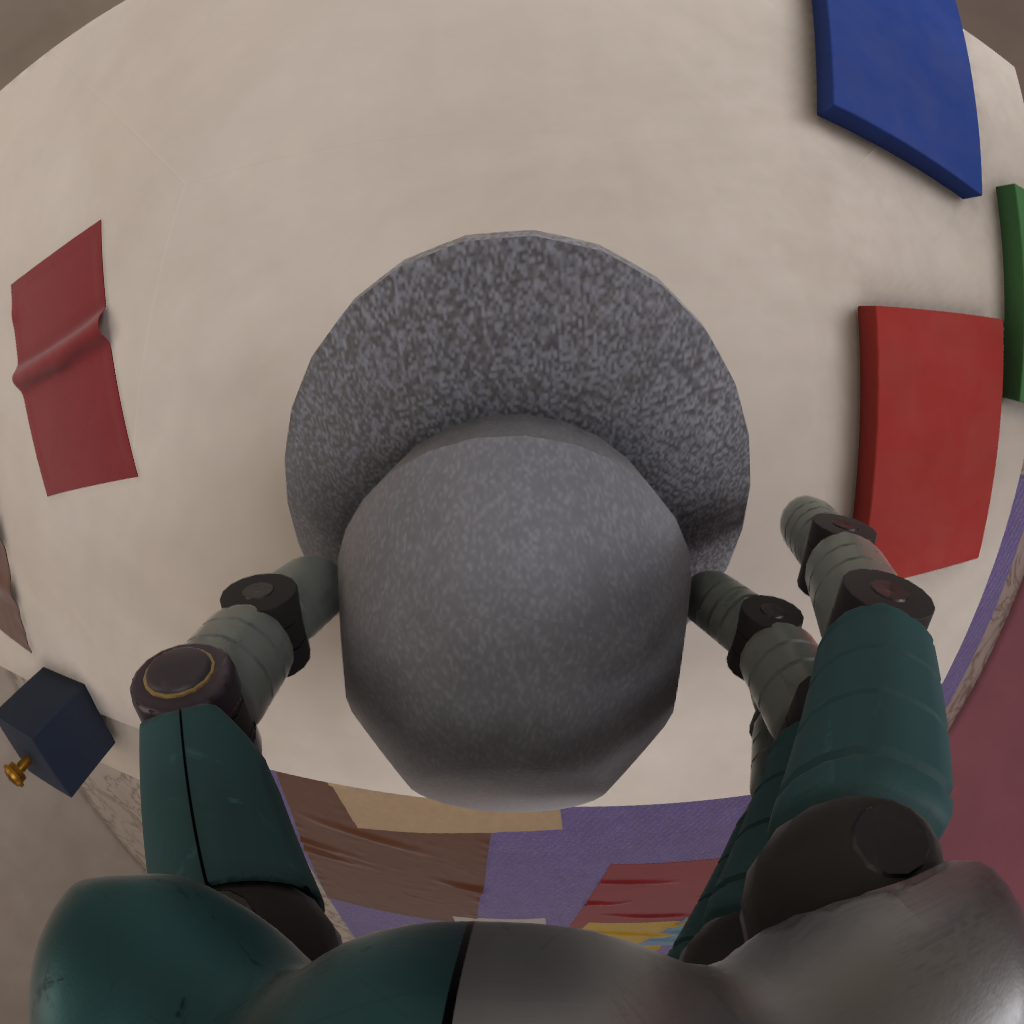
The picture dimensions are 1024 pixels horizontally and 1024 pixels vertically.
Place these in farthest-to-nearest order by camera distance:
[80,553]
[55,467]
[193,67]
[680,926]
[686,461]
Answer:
[680,926] → [80,553] → [55,467] → [193,67] → [686,461]

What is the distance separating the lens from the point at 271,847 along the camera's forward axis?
0.072 metres

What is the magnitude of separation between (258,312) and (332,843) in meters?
1.655

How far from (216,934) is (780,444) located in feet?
1.263

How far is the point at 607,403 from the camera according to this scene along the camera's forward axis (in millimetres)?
160

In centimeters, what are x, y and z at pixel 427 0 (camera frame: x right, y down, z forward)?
(-6.3, -37.8, 21.0)

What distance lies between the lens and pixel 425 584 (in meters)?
0.131

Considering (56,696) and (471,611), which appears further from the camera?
(56,696)

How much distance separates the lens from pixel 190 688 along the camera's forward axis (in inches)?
4.13

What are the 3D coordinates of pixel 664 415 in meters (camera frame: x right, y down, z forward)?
(0.054, -0.034, 0.164)

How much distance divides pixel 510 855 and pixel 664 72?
67.31 inches

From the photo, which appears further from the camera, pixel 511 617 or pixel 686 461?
pixel 686 461

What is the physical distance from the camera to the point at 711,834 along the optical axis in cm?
119.0

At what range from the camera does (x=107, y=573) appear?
39.6 cm

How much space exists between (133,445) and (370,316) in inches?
14.01

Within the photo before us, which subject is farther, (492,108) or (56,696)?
(56,696)

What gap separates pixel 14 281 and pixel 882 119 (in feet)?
2.699

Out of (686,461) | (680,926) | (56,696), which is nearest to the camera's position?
(686,461)

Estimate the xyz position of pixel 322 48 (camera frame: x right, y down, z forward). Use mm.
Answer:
(-143, -349, 225)

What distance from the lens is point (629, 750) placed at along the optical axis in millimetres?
155

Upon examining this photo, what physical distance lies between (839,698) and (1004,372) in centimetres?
48.5

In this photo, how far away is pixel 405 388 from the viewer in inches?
6.26

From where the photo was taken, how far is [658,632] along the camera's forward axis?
0.143 metres
